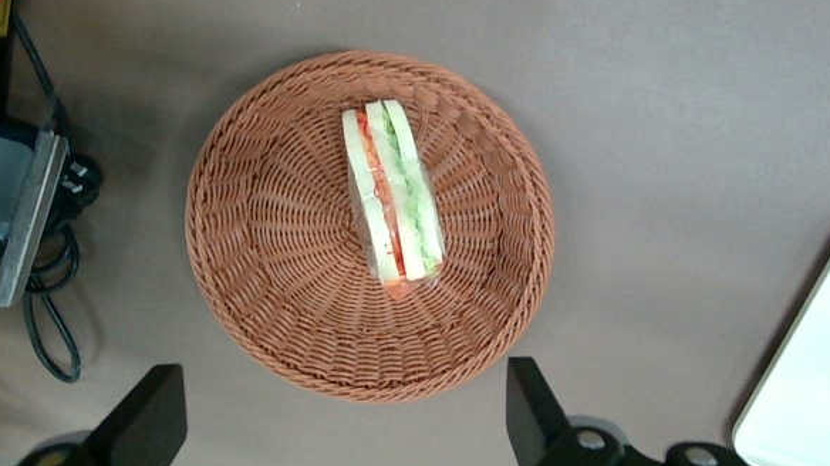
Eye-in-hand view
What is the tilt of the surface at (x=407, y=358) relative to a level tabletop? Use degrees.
58°
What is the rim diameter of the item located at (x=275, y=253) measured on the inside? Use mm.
273 millimetres
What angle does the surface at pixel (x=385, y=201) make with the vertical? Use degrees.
43°
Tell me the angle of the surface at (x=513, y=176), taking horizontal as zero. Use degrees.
63°
